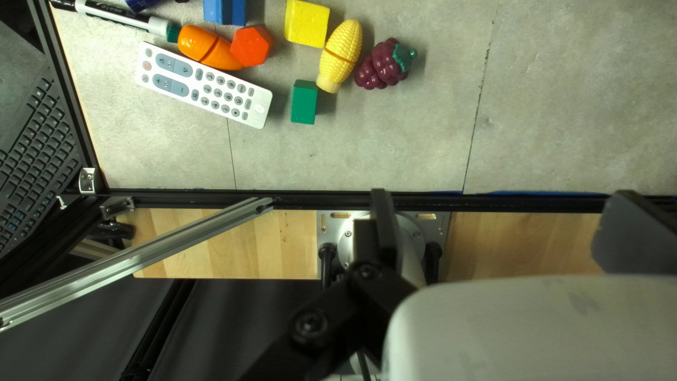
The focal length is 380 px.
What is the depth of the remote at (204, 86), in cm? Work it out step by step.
Actual size ≈ 14.9 cm
Opposite edges: (138, 61), (268, 111)
Apparent size = √((268 - 138)² + (111 - 61)²) = 139 px
Depth = focal length × actual size / apparent size = 380 × 14.9 / 139 = 40.7 cm
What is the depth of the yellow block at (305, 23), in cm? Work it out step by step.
Actual size ≈ 4.3 cm
Opposite edges: (285, 20), (326, 26)
Apparent size = √((326 - 285)² + (26 - 20)²) = 41 px
Depth = focal length × actual size / apparent size = 380 × 4.3 / 41 = 39.9 cm
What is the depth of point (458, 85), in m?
0.443
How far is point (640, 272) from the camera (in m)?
0.125
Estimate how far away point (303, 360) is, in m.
0.090
